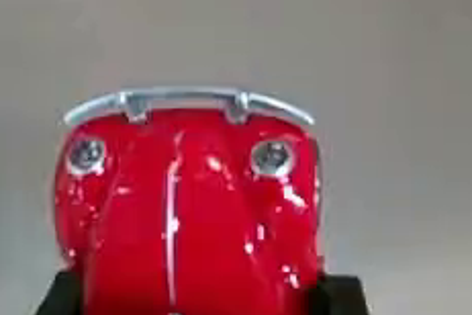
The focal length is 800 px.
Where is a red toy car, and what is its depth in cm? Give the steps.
Pixel: (184, 185)
Endpoints: (85, 311), (306, 310)
Size in pixels = √((306 - 85)² + (311 - 310)²) = 221 px
Physical size ≈ 3.6 cm
Distance from the camera = focal length · physical size / size in pixels = 800 · 3.6 / 221 = 13.0 cm
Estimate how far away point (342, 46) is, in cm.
25.5
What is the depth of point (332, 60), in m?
0.258
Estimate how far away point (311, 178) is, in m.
0.136
